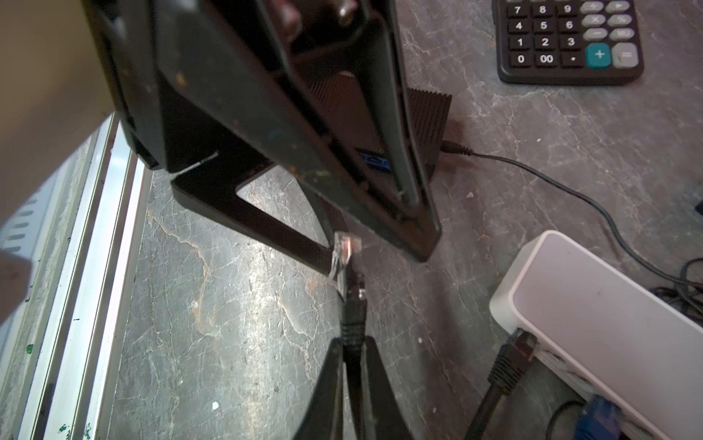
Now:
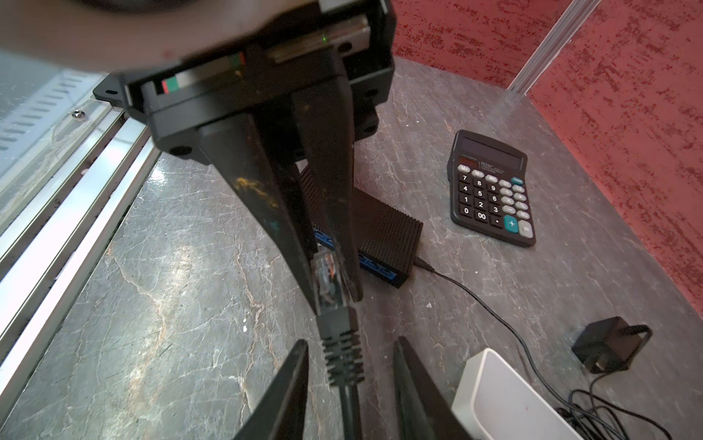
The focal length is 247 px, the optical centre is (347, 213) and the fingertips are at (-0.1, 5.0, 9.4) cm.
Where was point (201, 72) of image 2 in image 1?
out of view
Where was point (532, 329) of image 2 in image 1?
[626, 195]
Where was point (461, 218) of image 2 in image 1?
[514, 72]
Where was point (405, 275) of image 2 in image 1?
[432, 166]
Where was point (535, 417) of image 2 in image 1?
[612, 302]
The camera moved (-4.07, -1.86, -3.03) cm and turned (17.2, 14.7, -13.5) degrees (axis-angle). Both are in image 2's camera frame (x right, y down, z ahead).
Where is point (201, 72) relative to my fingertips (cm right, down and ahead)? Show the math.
Same point in image 1: out of view, so can't triangulate
Depth ≈ 8.4 cm
Right of the camera ≈ -5.0 cm
Down from the camera ≈ -4.5 cm
From the fingertips = (right, down, depth) - fingertips = (-5.0, -4.5, 8.4) - (-0.1, 5.0, 9.4) = (-4.9, -9.5, -1.0) cm
Would the fingertips close on that exact spot? no
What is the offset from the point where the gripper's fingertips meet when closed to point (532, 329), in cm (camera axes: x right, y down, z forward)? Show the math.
Same point in image 1: (626, 195)
Lens distortion: small
With the camera's turn undone = (626, 195) rotated by (-17.2, -14.7, 13.5) degrees = (512, 315)
Shift in x = 512 - 532 = -20 px
Pixels from centre = 512 - 347 = 165 px
Depth = (focal length * move right - pixels from centre * move ahead) / shift = (247 * (-4.07) - 165 * (-3.03)) / (-20) = (-1005.29 - (-499.95)) / (-20) = -505.34 / (-20) = 25.3 cm
Right of the camera ≈ 19.0 cm
Down from the camera ≈ 11.2 cm
From the fingertips = (right, down, depth) - fingertips = (19.0, 11.2, 25.3) - (-0.1, 5.0, 9.4) = (19.1, 6.2, 15.9) cm
Would the fingertips close on that exact spot? no
